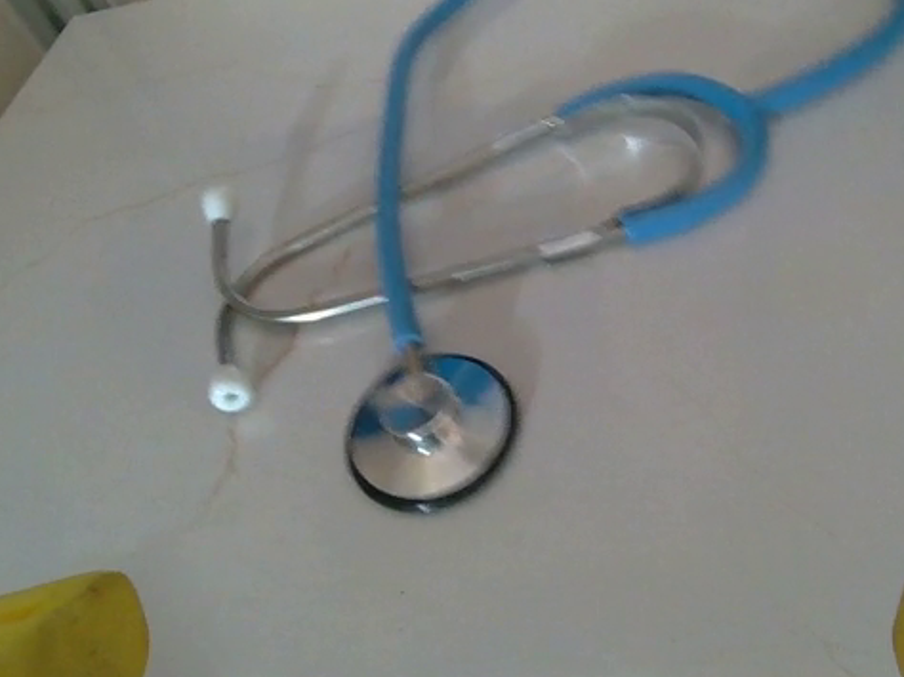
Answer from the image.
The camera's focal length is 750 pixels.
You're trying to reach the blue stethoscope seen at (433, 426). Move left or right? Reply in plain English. To bring the tool in line with the blue stethoscope seen at (433, 426), nudge it left.
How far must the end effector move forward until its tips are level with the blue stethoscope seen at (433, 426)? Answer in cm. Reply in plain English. The axial distance from the jaws to the blue stethoscope seen at (433, 426) is 8.9 cm.
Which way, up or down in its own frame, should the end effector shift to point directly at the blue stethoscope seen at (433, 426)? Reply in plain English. For pointing at the blue stethoscope seen at (433, 426), the required vertical shift in the gripper's frame is down.
